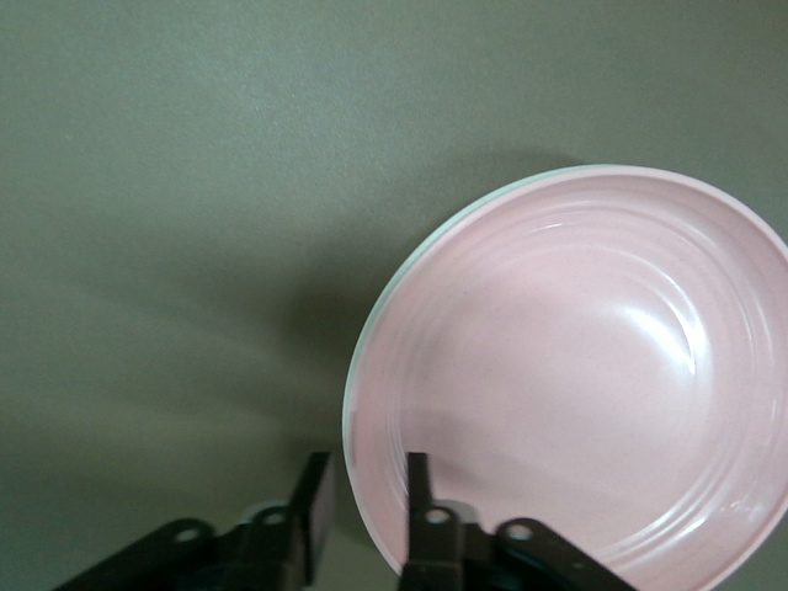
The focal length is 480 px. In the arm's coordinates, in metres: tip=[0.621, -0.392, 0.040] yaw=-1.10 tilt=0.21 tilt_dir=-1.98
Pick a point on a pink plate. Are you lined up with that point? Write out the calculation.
Pink plate: at (579, 369)
Going straight down, the gripper lands at: (362, 443)
Gap right in the image: about 0.095 m
Gap up in the image: about 0.019 m
Image right, in the arm's axes = (cos(yaw), sin(yaw)) = (cos(-1.10), sin(-1.10)) = (0.454, -0.891)
Image up, in the arm's axes = (-sin(yaw), cos(yaw)) = (0.891, 0.454)
Move = gap right * image right + gap up * image up = 0.095 * (0.454, -0.891) + 0.019 * (0.891, 0.454) = (0.060, -0.076) m
Goal = tip + move = (0.621, -0.392) + (0.060, -0.076) = (0.681, -0.468) m
Length of the move = sqrt(0.060^2 + (-0.076)^2) = 0.097 m
Lined up (within 0.02 m)? 0.097 >= 0.02, so no
